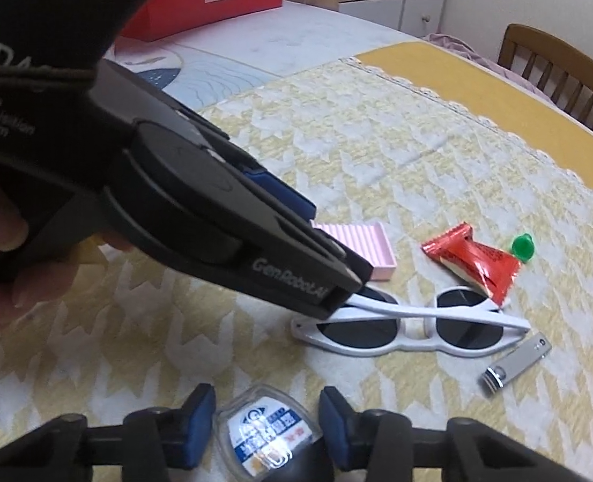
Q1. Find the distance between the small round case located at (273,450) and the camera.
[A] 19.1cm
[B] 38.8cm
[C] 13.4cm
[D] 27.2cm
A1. C

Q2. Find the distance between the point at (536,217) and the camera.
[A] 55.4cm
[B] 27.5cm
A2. B

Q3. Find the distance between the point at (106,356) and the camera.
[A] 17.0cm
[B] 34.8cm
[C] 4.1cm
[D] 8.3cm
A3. A

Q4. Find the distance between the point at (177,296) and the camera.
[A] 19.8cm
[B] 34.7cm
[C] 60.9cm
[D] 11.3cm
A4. A

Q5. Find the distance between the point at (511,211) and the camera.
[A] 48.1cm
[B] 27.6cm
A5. B

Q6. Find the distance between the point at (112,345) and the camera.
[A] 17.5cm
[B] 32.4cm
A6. A

